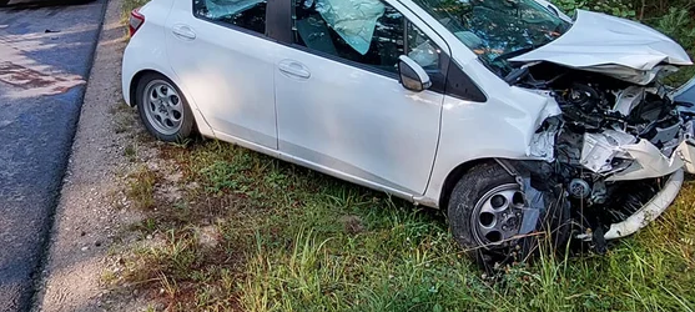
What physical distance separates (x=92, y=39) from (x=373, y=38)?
6764 millimetres

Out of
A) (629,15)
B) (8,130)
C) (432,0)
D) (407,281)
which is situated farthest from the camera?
(629,15)

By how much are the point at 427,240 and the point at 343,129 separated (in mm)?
793

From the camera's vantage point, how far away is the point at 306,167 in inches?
166

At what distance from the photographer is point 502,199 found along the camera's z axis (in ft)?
10.9

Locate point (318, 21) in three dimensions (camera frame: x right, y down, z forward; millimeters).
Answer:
(-194, -853, 3793)

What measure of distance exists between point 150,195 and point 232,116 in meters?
0.78

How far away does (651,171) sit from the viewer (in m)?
3.26

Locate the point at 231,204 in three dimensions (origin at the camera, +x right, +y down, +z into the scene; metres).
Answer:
(-0.78, 0.30, 4.00)

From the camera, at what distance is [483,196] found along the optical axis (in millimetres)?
3306

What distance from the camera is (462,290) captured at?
3.06 metres

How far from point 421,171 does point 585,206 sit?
2.76 feet

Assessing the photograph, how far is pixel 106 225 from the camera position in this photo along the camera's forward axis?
12.5 feet

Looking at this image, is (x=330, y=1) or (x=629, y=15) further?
(x=629, y=15)

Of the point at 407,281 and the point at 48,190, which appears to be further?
the point at 48,190

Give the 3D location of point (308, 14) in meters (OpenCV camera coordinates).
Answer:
(-0.26, -0.91, 3.83)

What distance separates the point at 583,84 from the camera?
3.70m

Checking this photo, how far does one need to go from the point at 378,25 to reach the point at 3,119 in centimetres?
399

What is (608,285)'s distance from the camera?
3119 millimetres

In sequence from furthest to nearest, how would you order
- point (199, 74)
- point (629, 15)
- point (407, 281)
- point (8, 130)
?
1. point (629, 15)
2. point (8, 130)
3. point (199, 74)
4. point (407, 281)

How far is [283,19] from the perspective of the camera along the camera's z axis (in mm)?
3893

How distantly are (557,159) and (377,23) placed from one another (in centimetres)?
124
